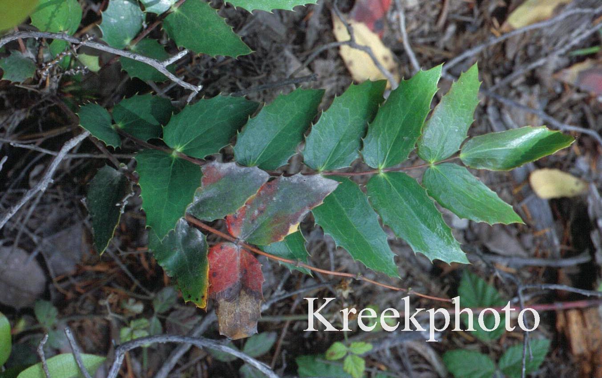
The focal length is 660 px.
Prompt: Can you estimate how wide the red leaflet at (236, 289) actually is?
Response: 0.024 m.

Prompt: Longest visible extent of the dried fallen leaf at (361, 57)?
Response: 0.058 m.

Prompt: How far does the red leaflet at (236, 289) extend at its longest?
Response: 0.043 m.

Prompt: how long the green leaflet at (513, 148) in real life
Response: 0.052 m.

Prompt: Determine the distance from the green leaflet at (513, 148) to the red leaflet at (236, 289).
Response: 0.140 m.

Prompt: What's the distance to the red leaflet at (236, 289) from the camera position?
Response: 0.296 m.

